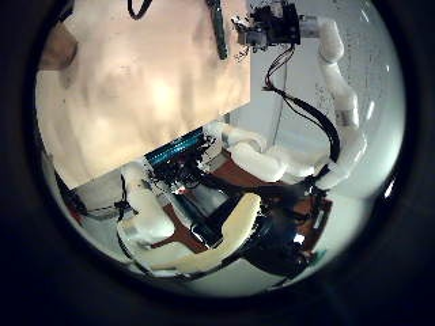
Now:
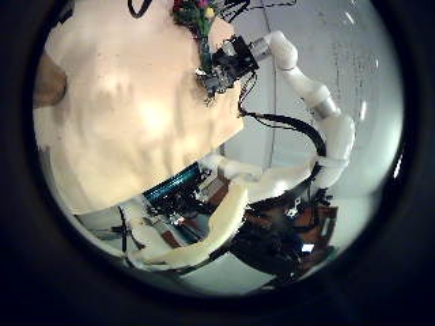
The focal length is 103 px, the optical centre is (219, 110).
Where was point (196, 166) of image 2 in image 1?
[201, 132]
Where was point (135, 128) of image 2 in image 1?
[143, 84]
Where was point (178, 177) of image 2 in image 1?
[182, 142]
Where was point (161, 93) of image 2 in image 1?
[171, 51]
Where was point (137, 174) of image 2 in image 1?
[141, 133]
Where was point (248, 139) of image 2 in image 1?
[253, 116]
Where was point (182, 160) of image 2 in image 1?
[188, 123]
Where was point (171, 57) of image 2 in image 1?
[183, 19]
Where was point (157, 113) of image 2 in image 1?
[165, 71]
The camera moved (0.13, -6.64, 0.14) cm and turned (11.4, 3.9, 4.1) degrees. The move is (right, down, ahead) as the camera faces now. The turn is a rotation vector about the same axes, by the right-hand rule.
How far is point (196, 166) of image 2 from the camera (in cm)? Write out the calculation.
In image 1: (201, 132)
Lens distortion: too large to triangulate
Estimated depth ≈ 51.6 cm
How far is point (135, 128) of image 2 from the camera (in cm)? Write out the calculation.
In image 1: (143, 84)
Lens distortion: too large to triangulate
Estimated depth ≈ 26.2 cm
